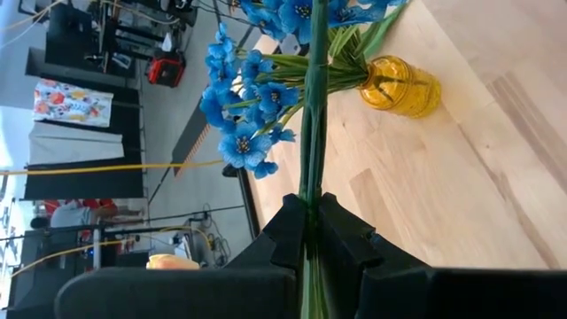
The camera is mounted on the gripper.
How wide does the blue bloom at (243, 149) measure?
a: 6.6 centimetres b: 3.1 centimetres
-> b
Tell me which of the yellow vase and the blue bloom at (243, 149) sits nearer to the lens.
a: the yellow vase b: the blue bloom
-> b
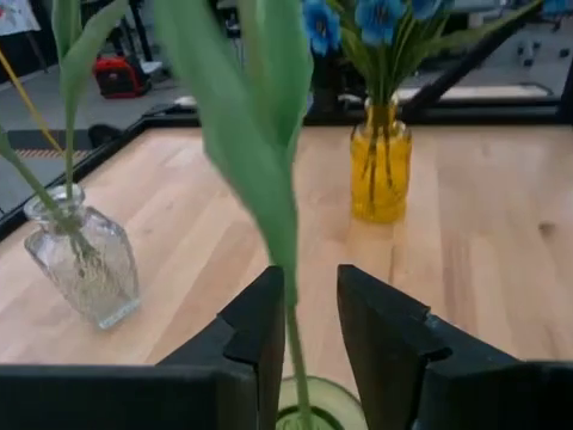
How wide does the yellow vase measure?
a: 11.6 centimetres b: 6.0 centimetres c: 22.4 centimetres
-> b
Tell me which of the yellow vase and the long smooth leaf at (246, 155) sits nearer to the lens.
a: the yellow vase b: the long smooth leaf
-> b
